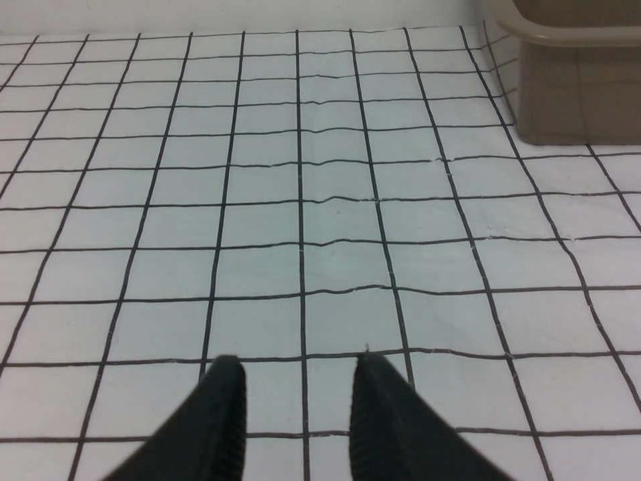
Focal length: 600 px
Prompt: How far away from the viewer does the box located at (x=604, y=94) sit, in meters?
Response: 0.376 m.

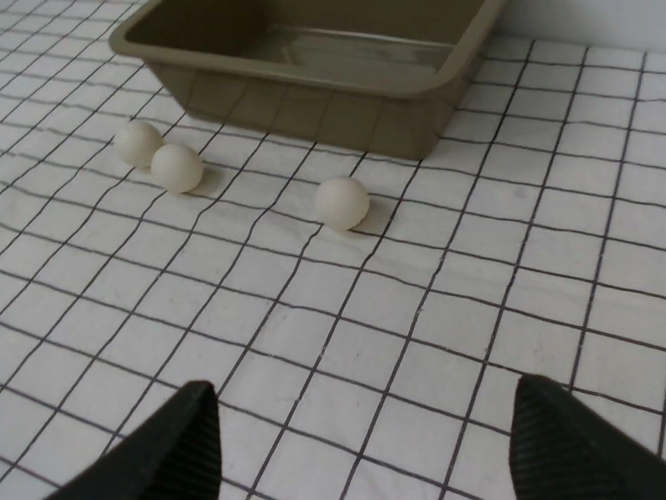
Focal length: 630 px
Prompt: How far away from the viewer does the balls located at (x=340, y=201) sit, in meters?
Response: 0.437 m.

